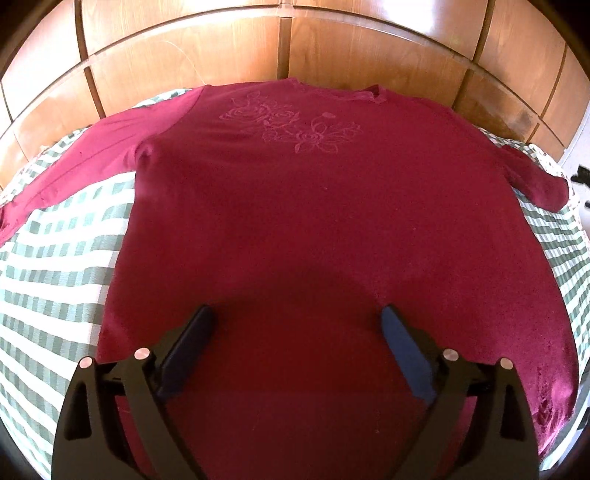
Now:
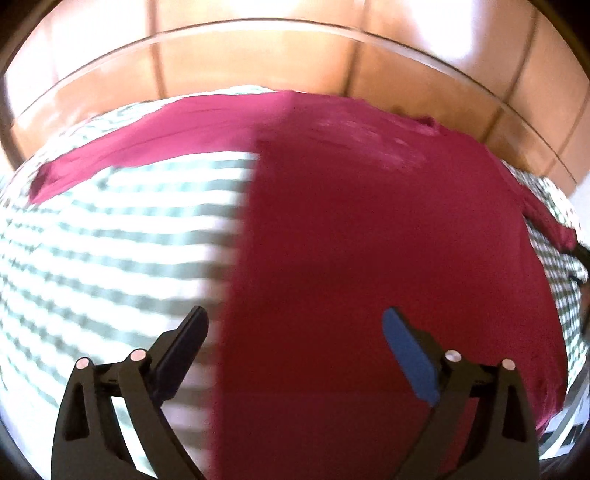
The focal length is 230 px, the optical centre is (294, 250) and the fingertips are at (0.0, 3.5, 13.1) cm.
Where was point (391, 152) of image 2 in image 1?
[313, 131]
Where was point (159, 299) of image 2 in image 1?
[68, 340]
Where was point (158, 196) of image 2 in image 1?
[70, 233]
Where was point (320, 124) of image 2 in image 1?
[221, 117]
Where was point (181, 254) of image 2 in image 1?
[81, 295]
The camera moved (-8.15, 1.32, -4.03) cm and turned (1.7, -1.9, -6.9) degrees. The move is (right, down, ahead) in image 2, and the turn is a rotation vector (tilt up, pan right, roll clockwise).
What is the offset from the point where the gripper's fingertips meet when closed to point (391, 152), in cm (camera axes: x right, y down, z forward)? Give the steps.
Match in image 1: (313, 131)
Lens distortion: too large to triangulate
Depth ≈ 24.1 cm
Right of the camera ≈ 11.7 cm
Down from the camera ≈ -11.8 cm
Offset = (right, down, depth) - fingertips = (11.7, -11.8, 24.1) - (0.0, 3.5, 13.1) = (11.7, -15.3, 11.0) cm
Between the fingers? no
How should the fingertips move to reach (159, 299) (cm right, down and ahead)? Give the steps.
Match in image 1: (68, 340)
Lens distortion: too large to triangulate
Depth ≈ 13.8 cm
Right of the camera ≈ -9.4 cm
Down from the camera ≈ 3.5 cm
Offset = (right, down, depth) - fingertips = (-9.4, 3.5, 13.8) - (0.0, 3.5, 13.1) = (-9.4, 0.0, 0.7) cm
Between the fingers? no
